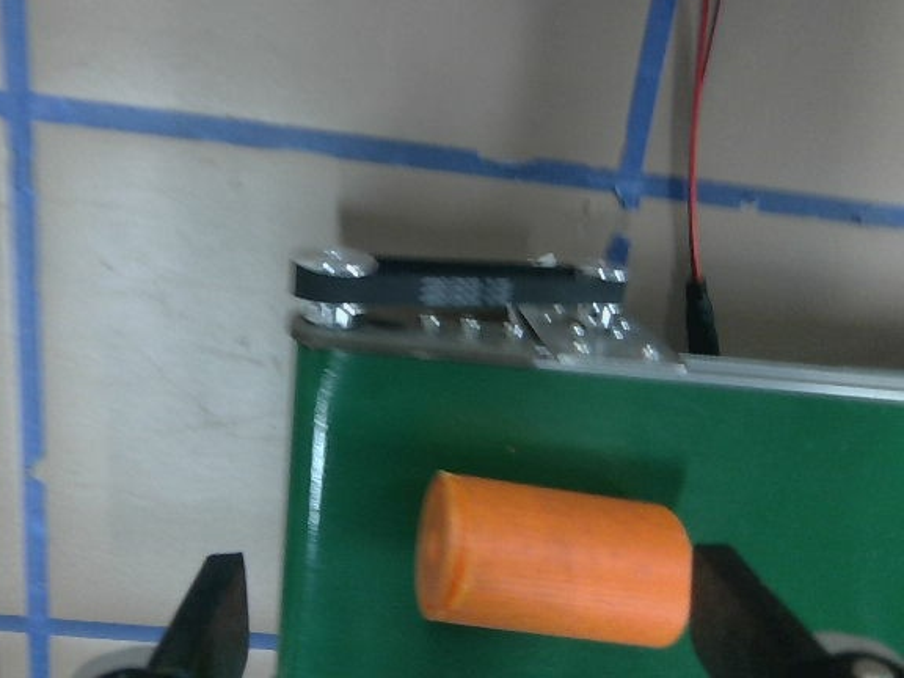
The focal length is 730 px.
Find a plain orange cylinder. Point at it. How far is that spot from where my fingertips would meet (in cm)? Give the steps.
Where the fingertips would meet: at (462, 564), depth ≈ 16.0 cm
Plain orange cylinder: at (529, 559), depth ≈ 24.4 cm
Forward = object depth - fingertip depth = 24.4 - 16.0 = 8.4 cm
Right of the fingertips ≈ 2.9 cm
Down from the fingertips ≈ 2.9 cm
Total distance = √(forward² + right² + down²) = √(8.4² + 2.9² + 2.9²) = 9.3 cm
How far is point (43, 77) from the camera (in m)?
0.296
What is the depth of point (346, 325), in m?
0.268
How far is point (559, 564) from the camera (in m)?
0.245
